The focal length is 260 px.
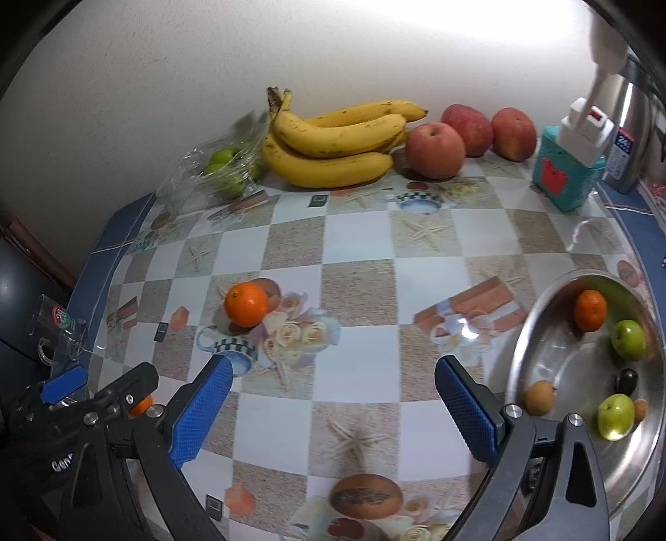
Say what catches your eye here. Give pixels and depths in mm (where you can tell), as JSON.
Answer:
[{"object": "steel flask", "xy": [629, 137]}, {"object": "steel bowl", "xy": [541, 316], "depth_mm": 142}, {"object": "teal box", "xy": [570, 167]}]

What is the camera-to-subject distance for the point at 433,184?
0.27 meters

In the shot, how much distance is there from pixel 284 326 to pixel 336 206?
0.14 metres

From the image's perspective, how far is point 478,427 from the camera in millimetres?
66

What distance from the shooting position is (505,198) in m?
0.23

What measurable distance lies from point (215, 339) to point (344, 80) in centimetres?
38.1

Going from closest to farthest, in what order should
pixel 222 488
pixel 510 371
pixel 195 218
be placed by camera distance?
1. pixel 510 371
2. pixel 222 488
3. pixel 195 218

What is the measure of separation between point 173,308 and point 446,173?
352 mm

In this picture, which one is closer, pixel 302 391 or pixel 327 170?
pixel 302 391

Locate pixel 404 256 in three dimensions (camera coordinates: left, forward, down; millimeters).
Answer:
(-66, 223, -26)

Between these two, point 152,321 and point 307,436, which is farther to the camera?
point 152,321

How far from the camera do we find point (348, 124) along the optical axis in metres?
0.28

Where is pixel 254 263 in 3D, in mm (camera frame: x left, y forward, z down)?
(82, 261, -24)

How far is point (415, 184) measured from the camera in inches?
10.59

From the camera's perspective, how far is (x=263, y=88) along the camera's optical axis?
0.30 meters

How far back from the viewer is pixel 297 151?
288 millimetres

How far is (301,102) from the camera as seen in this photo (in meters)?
0.32

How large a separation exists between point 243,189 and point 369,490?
1.213 ft
